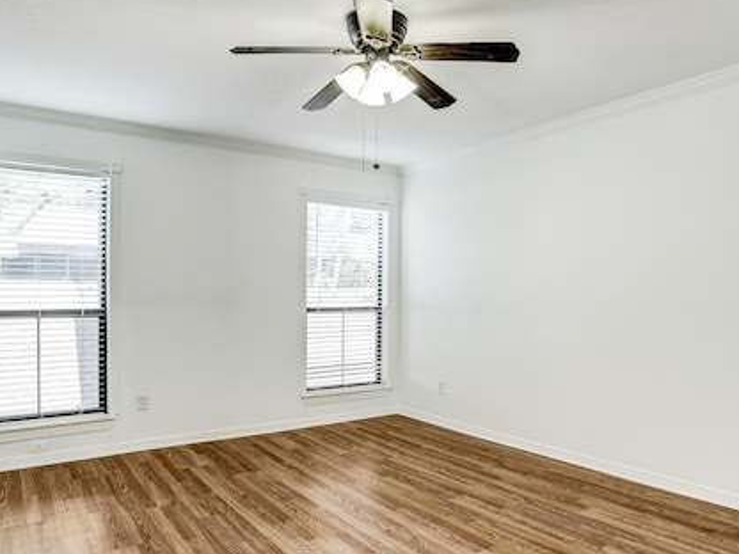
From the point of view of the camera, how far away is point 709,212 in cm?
329

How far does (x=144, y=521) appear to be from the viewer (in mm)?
3178

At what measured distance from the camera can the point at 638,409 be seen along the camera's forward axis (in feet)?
11.8

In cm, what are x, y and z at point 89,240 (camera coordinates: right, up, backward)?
(-207, 26, -455)

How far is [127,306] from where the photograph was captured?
4613 millimetres

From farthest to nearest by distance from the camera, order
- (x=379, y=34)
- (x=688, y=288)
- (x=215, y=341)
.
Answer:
(x=215, y=341) > (x=688, y=288) > (x=379, y=34)

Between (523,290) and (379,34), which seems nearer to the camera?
(379,34)

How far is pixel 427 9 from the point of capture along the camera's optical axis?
2693 millimetres

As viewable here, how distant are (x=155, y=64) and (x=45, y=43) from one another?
52cm

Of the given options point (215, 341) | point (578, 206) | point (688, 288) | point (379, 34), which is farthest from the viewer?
point (215, 341)

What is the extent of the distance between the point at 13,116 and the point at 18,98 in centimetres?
20

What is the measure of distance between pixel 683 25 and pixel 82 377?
451cm

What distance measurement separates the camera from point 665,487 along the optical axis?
3.41 m

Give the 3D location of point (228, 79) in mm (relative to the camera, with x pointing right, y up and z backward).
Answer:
(-834, 1187, -3635)

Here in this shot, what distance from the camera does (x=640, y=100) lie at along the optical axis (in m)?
3.66

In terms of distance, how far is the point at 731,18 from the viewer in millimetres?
2626

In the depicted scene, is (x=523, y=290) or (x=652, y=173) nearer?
(x=652, y=173)

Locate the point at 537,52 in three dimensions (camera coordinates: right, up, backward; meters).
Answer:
(0.91, 1.20, -3.07)

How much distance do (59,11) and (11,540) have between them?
257 centimetres

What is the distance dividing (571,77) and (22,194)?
12.5 ft

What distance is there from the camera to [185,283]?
191 inches

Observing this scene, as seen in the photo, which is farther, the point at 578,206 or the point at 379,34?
the point at 578,206

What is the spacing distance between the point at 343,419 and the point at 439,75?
340cm
